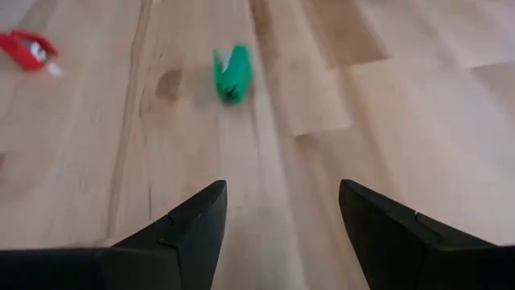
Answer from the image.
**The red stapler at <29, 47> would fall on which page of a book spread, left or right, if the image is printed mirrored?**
right

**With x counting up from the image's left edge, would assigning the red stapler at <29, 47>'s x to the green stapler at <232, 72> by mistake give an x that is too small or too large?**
too small

